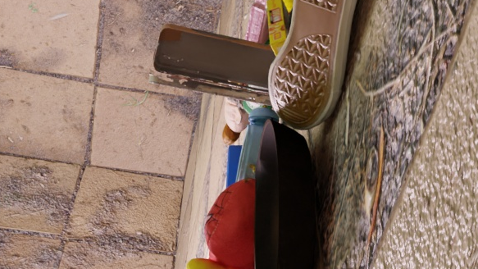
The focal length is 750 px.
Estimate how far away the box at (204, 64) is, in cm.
113.4
